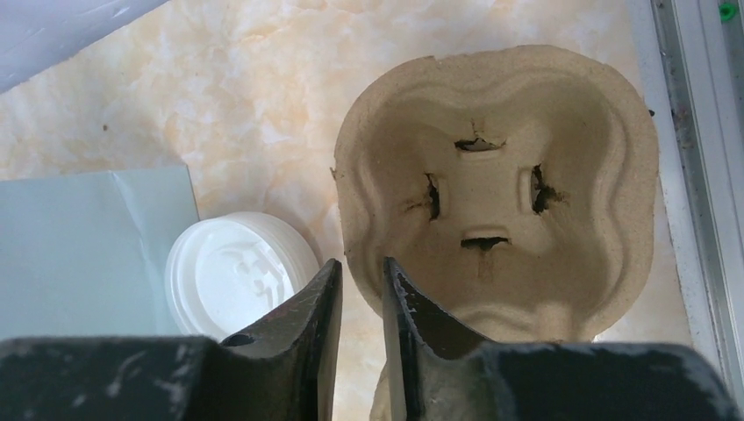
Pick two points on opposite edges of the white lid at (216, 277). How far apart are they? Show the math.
Real size ~ 9.2 cm
Edges: (170, 305), (294, 230)
Apparent size = sqrt((294 - 170)**2 + (305 - 230)**2) = 145 px
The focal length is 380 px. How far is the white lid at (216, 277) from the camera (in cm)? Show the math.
Depth = focal length * real size / apparent size = 380 * 9.2 / 145 = 24.1 cm
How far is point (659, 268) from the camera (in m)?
0.187
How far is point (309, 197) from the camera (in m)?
0.242
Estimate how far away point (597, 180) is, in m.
0.127
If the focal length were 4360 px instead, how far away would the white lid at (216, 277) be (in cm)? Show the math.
Depth = focal length * real size / apparent size = 4360 * 9.2 / 145 = 276.6 cm
